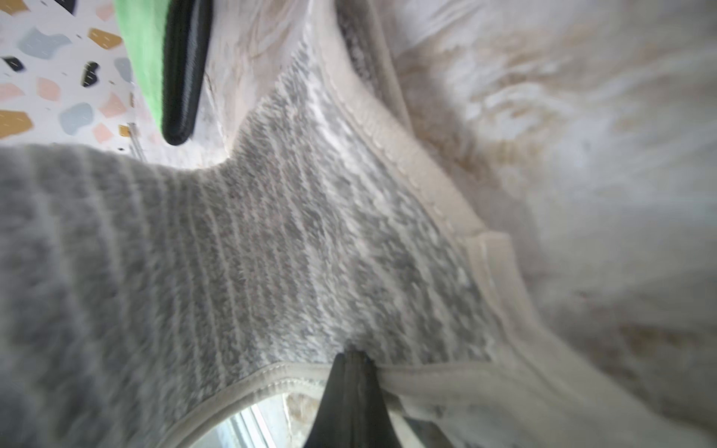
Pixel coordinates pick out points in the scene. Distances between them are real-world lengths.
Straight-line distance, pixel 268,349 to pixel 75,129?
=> 0.608 m
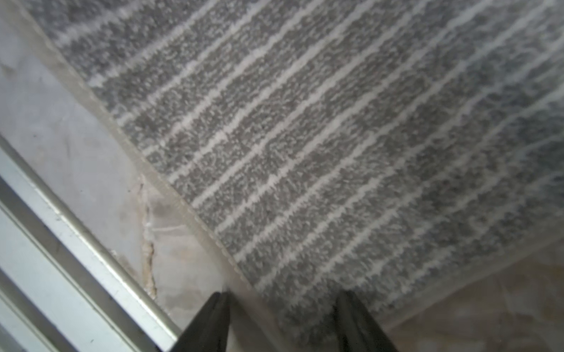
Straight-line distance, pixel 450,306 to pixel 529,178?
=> 0.053 m
